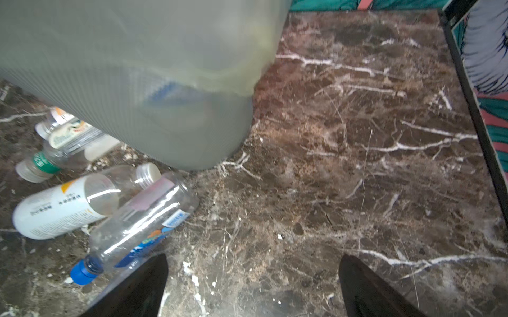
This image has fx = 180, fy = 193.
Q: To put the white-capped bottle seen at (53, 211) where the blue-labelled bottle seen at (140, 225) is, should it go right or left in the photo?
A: right
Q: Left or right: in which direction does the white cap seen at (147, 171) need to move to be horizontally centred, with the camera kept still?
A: right
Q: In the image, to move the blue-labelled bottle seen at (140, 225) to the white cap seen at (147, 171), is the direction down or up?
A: up
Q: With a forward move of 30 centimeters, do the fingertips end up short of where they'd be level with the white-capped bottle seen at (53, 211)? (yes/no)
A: No
